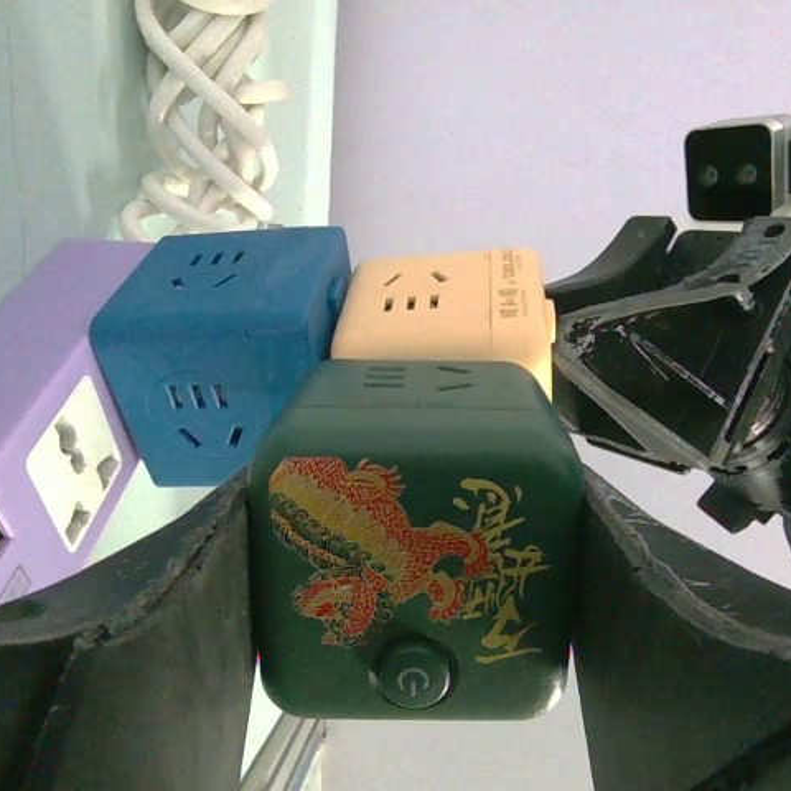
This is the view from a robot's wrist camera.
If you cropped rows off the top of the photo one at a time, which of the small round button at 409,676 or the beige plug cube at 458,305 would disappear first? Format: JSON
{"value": "the beige plug cube"}

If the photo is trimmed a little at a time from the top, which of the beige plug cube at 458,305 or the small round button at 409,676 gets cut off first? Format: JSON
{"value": "the beige plug cube"}

